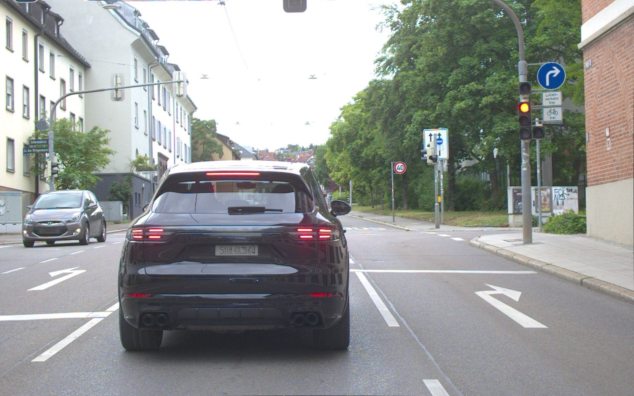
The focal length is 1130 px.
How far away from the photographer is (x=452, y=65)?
48.5m

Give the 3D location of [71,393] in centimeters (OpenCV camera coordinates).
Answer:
(-172, 140, 800)

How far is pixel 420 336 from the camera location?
36.2 ft

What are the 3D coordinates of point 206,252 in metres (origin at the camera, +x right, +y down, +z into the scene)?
(-0.86, 0.46, 8.96)

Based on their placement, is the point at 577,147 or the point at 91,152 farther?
the point at 91,152

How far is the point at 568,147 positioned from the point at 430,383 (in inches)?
1629

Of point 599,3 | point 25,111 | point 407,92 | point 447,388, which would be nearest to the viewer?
point 447,388

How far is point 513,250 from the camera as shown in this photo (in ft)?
76.1

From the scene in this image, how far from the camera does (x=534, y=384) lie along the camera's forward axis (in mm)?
8461

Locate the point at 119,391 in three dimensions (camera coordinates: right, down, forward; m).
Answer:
(-1.41, 1.42, 8.16)

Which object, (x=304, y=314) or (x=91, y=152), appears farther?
(x=91, y=152)

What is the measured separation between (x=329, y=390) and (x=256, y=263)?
130cm

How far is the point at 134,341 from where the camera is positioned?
31.4 feet

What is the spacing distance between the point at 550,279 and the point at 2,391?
11318 mm

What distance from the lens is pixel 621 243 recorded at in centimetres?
2276

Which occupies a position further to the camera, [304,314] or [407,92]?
[407,92]

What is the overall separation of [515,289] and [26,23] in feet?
145

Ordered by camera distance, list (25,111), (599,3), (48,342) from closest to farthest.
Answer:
(48,342) → (599,3) → (25,111)

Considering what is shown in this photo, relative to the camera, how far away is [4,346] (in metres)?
10.4

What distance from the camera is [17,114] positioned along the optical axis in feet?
176

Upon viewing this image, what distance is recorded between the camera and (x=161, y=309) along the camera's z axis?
8987 mm

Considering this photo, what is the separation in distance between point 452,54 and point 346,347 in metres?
39.2

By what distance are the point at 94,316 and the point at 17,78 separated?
142ft
